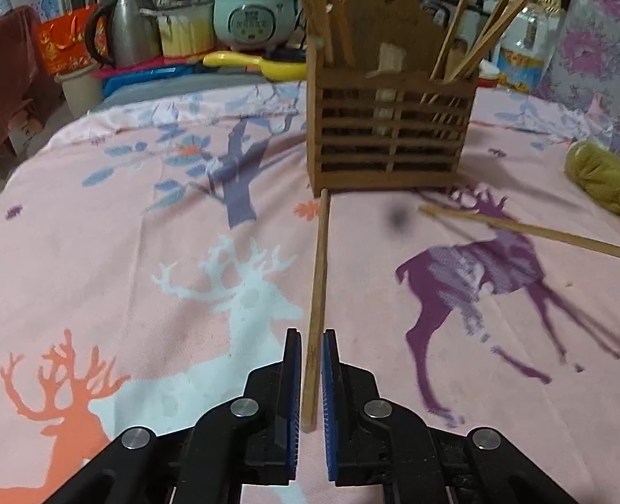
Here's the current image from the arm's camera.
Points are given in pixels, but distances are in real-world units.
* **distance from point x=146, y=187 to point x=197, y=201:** 6.7 centimetres.
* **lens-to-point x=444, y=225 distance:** 29.0 centimetres.
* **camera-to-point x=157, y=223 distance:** 27.4 centimetres.
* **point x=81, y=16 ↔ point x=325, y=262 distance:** 197.3 centimetres.
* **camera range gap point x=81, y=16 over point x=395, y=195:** 89.7 centimetres.
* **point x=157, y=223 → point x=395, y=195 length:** 21.5 centimetres.
